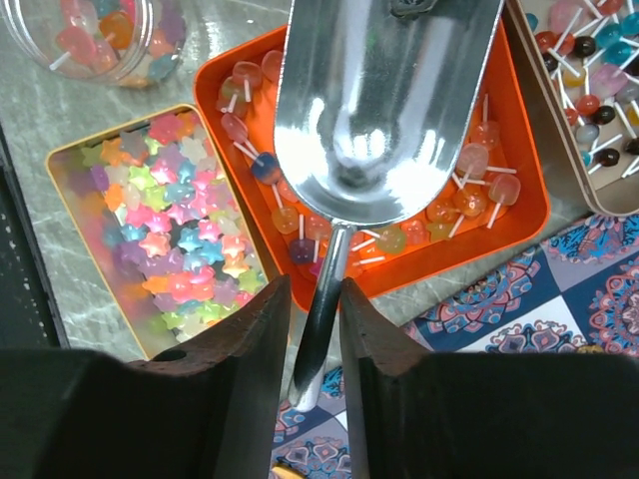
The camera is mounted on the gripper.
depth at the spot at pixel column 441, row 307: 32.8 centimetres
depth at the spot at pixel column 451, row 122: 11.9 centimetres
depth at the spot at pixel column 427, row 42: 11.6 centimetres
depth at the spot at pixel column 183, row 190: 30.4 centimetres
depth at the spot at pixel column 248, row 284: 32.8 centimetres
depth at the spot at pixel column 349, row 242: 13.0 centimetres
